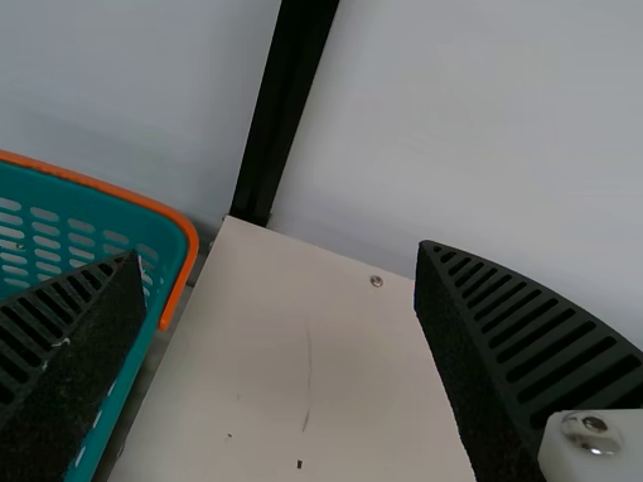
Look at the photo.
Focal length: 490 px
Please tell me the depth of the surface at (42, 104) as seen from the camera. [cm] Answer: Depth: 54.4 cm.
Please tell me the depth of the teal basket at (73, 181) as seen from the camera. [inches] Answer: I'd estimate 18.4 in.
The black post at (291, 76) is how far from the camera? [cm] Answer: Roughly 43.9 cm from the viewpoint.
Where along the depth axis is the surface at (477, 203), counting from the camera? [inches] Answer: The camera is 21.6 in from the surface at (477, 203).
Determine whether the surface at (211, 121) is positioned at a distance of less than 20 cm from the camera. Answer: no
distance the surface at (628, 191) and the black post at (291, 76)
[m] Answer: About 0.361 m, straight-line.
